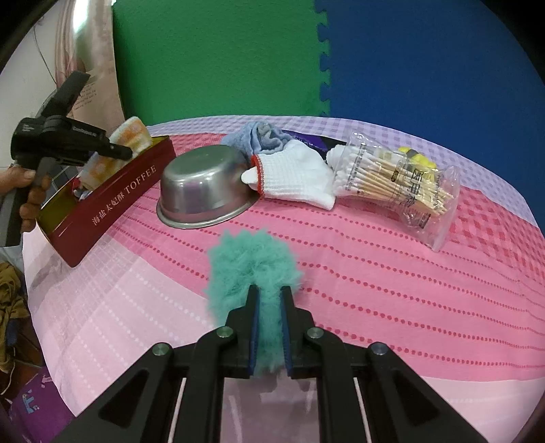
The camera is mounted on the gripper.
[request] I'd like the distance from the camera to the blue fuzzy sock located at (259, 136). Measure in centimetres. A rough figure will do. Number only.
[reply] 21
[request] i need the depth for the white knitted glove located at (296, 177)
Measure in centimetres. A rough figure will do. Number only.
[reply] 20
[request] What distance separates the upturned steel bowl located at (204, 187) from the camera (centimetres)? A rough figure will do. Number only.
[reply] 19
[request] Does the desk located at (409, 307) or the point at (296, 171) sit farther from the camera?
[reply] point at (296, 171)
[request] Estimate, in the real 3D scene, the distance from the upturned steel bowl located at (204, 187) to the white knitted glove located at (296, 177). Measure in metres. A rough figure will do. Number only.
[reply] 0.09
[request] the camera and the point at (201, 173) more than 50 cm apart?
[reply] no
